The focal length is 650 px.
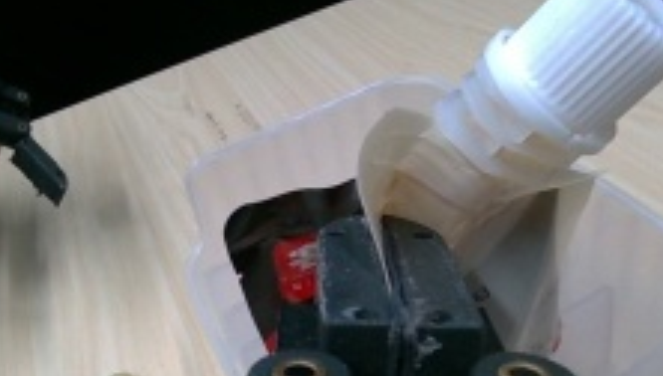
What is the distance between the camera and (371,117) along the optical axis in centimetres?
32.2

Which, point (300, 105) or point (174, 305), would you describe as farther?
point (300, 105)

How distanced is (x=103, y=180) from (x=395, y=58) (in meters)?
0.248

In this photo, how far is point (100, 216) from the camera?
436 mm

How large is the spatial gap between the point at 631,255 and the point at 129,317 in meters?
0.254

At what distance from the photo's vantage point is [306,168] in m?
0.318

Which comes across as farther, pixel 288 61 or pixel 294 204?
pixel 288 61

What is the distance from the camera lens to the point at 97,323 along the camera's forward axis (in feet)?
1.159

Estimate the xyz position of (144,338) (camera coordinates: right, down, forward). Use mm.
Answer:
(-99, 80, 337)

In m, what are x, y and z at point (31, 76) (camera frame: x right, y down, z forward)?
(-0.479, -0.178, 1.027)

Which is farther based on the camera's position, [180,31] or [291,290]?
[180,31]

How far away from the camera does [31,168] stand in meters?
0.380

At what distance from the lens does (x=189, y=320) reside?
1.119ft

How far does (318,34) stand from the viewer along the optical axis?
0.602 m

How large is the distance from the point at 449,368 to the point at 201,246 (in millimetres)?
243

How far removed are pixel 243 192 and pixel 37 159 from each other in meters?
0.150

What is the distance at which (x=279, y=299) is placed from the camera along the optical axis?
0.636 ft
